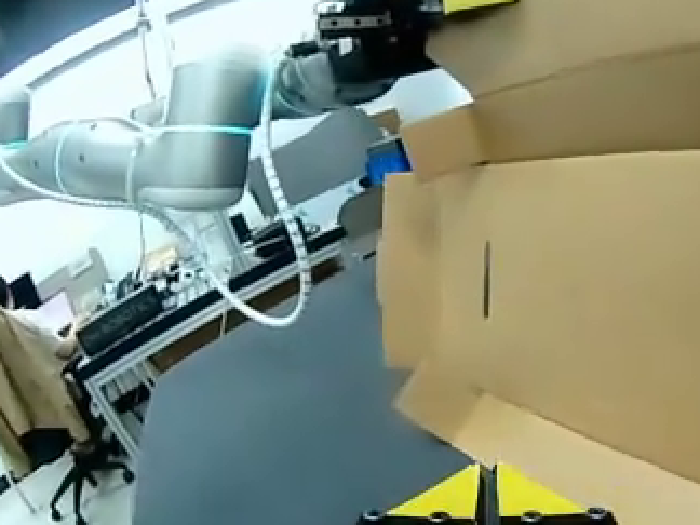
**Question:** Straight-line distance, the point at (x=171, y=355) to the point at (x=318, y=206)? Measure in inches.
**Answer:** 57.6 inches

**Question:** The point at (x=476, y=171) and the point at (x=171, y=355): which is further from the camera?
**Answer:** The point at (x=171, y=355)

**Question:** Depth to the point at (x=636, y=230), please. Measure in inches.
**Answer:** 6.1 inches

